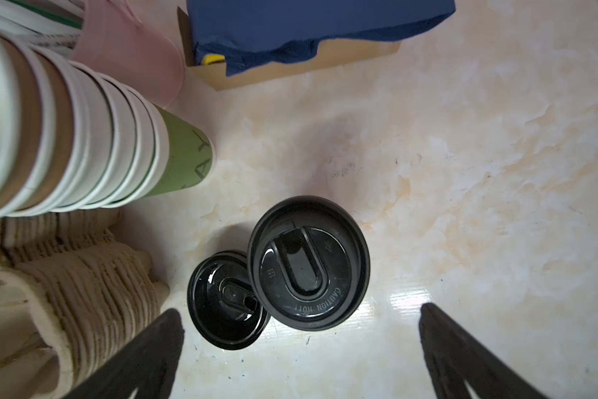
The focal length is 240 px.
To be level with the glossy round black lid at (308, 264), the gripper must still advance 6 centimeters.
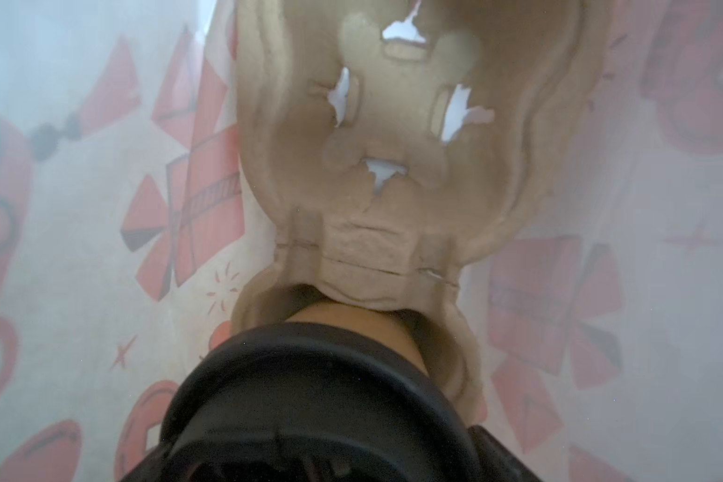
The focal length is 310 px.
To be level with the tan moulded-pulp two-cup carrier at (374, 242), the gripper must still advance 4 centimeters.
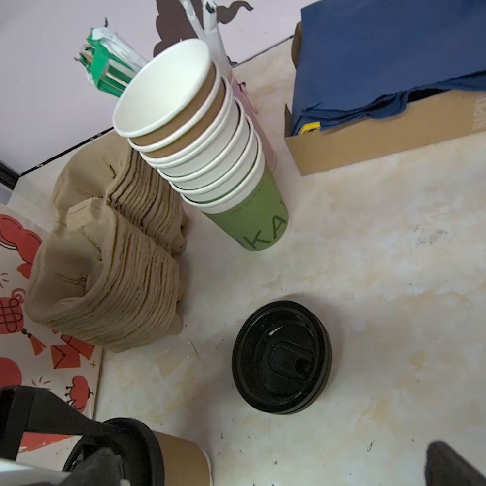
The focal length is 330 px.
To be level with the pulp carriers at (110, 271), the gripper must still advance 19 centimeters.
